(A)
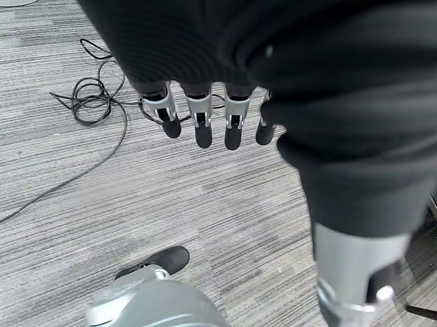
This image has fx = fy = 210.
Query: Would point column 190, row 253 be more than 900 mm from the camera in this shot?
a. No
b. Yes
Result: a
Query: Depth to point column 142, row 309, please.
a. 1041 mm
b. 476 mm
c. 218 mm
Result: c
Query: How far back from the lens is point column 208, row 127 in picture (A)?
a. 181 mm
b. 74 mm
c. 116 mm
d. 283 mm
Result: a
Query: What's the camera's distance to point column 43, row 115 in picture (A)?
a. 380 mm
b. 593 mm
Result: b
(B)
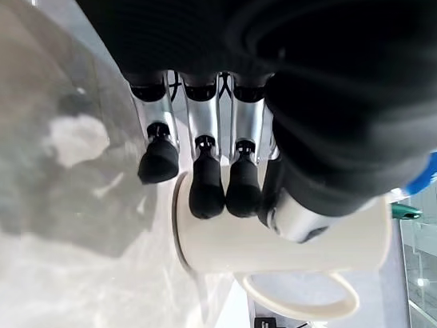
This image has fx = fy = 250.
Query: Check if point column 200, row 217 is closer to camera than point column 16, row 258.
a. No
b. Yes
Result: a
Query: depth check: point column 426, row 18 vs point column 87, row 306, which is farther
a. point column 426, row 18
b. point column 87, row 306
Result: b
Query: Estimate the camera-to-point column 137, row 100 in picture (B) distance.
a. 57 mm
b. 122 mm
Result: b
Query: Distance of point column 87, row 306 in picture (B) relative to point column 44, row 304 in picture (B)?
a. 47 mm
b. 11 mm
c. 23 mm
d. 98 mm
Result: c
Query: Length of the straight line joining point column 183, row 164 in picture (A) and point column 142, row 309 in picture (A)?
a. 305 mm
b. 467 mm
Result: b
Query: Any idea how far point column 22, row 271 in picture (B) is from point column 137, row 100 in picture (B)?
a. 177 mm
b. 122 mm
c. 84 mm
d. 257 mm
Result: c
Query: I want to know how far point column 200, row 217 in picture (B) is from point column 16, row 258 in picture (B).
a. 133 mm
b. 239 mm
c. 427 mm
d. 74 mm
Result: d
